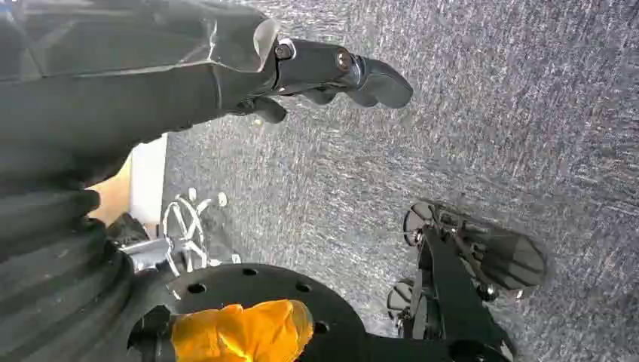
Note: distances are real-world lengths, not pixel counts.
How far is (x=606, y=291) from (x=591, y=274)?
2.2 centimetres

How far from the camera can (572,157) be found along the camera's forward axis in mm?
378

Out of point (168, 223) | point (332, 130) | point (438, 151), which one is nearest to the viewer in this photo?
point (438, 151)

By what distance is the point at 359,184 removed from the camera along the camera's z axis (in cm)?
58.7

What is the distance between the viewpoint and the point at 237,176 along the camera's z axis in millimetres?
831

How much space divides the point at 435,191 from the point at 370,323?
0.925 feet

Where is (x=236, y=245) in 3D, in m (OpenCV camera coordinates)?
(-0.236, 0.167, 0.856)

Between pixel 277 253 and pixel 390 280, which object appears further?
pixel 277 253

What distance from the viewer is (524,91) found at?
403 millimetres

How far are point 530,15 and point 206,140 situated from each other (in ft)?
2.601

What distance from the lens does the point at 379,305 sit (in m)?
0.581

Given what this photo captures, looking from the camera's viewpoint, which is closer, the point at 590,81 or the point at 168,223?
the point at 590,81

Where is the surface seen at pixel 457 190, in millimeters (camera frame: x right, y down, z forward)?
(194, 11, 470)

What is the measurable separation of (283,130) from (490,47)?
0.423 metres

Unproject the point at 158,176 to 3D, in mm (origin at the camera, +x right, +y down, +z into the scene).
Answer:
(-588, -20, 1134)

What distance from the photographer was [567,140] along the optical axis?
0.380m

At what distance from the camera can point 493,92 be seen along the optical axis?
16.80 inches

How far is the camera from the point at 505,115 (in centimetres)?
42.1

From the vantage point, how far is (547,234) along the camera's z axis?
0.402 metres

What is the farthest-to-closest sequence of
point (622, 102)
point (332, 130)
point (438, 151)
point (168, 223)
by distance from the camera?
point (168, 223) > point (332, 130) > point (438, 151) > point (622, 102)

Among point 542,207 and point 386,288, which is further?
point 386,288

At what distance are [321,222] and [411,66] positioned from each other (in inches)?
13.18

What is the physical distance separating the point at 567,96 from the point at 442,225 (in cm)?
22.0
